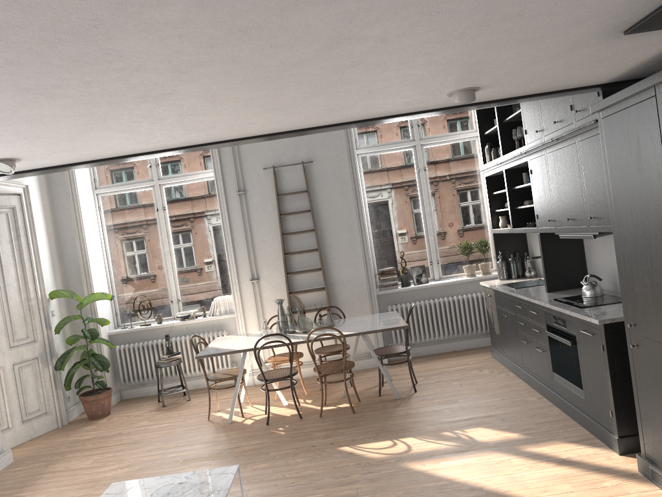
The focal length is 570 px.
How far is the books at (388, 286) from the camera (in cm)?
782.5
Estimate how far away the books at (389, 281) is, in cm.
784.0
